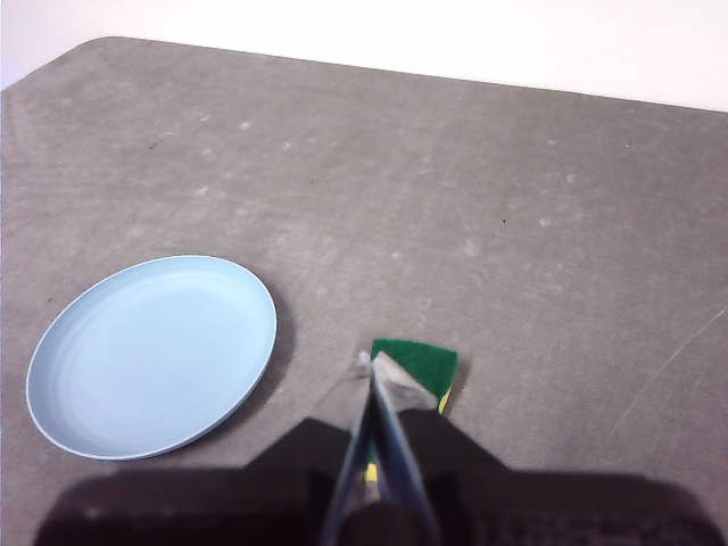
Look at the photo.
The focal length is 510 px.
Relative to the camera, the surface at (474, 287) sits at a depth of 48.3 centimeters.
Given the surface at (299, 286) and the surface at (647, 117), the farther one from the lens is the surface at (647, 117).
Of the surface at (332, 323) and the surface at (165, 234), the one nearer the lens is the surface at (332, 323).
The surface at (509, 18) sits 66.7 centimeters from the camera.
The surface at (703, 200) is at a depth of 54.7 centimeters.
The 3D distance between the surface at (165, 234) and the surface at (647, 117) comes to 60.7 centimeters.
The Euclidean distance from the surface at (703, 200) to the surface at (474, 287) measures 27.8 centimeters.
